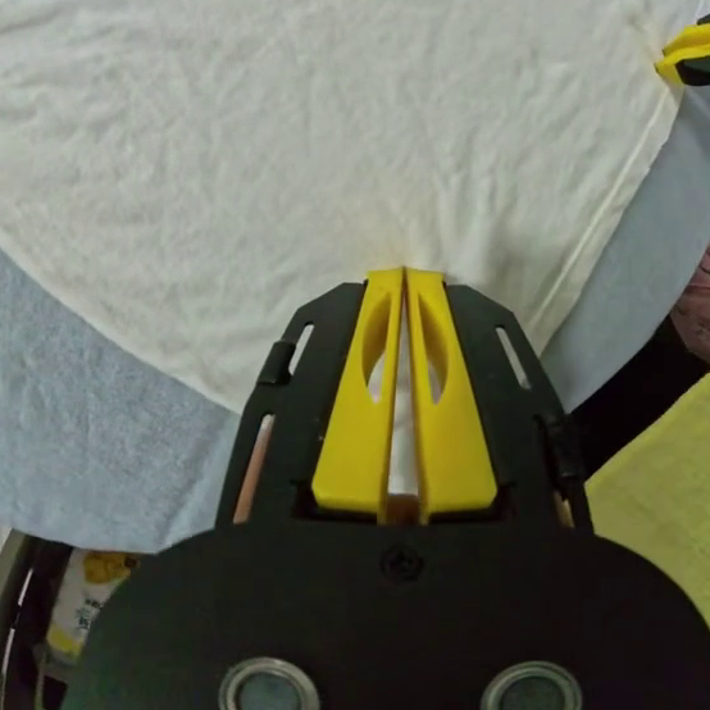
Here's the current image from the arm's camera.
ok so the point at [135, 330] and the point at [636, 319], which one is further away from the camera in this shot
Reply in plain English.

the point at [636, 319]

Which one is less deep in the scene, the point at [691, 204] or the point at [278, 259]? Reply in plain English.

the point at [278, 259]

Is the gap between the camera and the point at [463, 210] smaller than 40 cm? (Y/N)

Y

Checking: how far is the point at [288, 563] from my camera right now? Reply in plain English.

5.4 cm, roughly.

What's the camera depth reading for the point at [482, 119]? Reply in plain English.

Approximately 16.4 cm.

